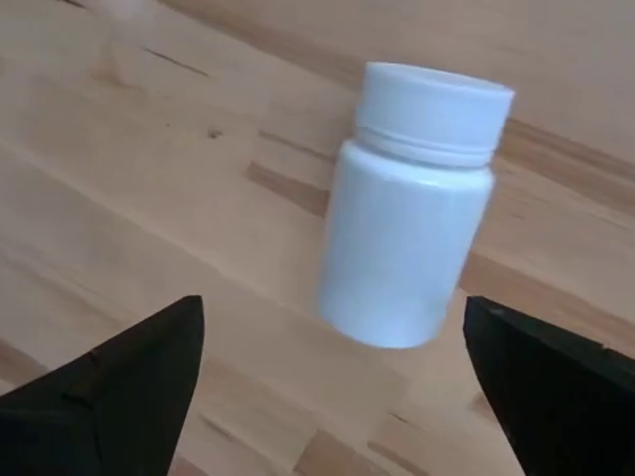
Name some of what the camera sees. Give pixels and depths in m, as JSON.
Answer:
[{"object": "white pill bottle", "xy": [412, 210], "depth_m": 0.101}]

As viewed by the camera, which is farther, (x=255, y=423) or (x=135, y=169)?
(x=255, y=423)

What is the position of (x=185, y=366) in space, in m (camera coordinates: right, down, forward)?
(-0.028, 0.027, 0.090)

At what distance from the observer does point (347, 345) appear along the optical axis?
0.170 m

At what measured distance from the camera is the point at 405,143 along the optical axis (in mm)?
97

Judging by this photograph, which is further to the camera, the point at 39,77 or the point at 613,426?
the point at 39,77

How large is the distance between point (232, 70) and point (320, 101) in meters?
0.033

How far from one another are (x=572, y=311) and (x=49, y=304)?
0.247 meters

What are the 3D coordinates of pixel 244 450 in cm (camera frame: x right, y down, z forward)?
(-3.8, 11.0, 21.9)

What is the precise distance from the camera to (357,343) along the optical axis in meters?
0.168

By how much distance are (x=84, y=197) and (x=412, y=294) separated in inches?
6.12

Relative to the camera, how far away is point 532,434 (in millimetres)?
83

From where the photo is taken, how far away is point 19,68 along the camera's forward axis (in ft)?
0.570

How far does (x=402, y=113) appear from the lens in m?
0.095

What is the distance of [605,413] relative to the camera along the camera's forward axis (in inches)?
2.61

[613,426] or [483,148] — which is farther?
[483,148]

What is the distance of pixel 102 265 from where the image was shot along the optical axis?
0.665 ft

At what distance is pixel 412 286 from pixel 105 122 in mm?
138
